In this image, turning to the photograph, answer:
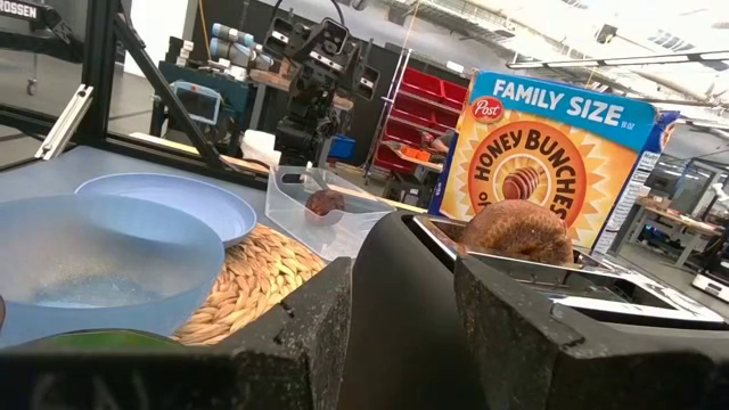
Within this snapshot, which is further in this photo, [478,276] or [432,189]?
[432,189]

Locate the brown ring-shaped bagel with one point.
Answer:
[517, 231]

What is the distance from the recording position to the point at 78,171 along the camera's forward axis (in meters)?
0.54

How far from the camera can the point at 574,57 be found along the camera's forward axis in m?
4.27

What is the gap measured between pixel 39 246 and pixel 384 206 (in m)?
0.45

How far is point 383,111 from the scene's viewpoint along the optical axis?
153.07 inches

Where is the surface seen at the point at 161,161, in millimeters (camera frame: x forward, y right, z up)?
(677, -381, 85)

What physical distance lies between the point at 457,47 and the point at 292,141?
14.772 feet

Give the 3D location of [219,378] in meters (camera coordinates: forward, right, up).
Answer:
(0.035, -0.014, -0.016)

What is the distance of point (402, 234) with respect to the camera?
0.681ft

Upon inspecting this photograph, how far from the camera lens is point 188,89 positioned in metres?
2.38

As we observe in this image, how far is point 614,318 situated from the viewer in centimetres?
17.3

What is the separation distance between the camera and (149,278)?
1.108 ft

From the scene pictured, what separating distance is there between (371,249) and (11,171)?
54.3 centimetres

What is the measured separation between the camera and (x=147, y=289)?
0.33 meters

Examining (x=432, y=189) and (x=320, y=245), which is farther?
(x=432, y=189)

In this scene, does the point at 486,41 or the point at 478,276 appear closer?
the point at 478,276

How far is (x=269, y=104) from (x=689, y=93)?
4.63 metres
